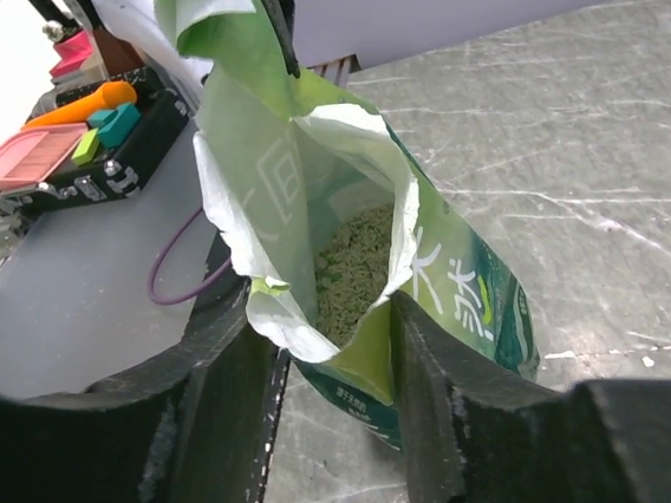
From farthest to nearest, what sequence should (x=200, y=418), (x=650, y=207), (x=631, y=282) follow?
(x=650, y=207) → (x=631, y=282) → (x=200, y=418)

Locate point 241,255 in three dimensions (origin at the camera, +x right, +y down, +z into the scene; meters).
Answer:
(-0.027, 0.001, 0.133)

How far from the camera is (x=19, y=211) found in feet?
2.371

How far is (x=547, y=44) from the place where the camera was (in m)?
0.570

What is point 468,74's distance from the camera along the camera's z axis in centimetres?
58.7

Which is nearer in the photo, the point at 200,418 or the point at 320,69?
the point at 200,418

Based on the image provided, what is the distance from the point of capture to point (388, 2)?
26.20 inches

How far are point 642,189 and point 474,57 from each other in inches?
12.76

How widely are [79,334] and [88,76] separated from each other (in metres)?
0.578

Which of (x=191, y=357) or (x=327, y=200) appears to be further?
(x=327, y=200)

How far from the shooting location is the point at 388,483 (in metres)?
0.296

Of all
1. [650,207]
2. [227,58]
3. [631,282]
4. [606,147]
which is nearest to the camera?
[227,58]

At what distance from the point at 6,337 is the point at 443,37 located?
0.710 m

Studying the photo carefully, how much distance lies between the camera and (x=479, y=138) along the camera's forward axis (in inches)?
19.43

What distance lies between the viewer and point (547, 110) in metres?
0.485

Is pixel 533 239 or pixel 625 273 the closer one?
pixel 625 273

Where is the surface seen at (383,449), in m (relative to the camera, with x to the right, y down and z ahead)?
(0.032, 0.132, 0.311)

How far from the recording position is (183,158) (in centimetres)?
69.8

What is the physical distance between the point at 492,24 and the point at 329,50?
249 millimetres

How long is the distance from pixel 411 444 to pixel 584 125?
17.52 inches

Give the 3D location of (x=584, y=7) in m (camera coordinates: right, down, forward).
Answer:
(0.344, -0.338, 0.623)

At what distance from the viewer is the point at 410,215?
5.55 inches

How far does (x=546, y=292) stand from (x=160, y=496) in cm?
33.1
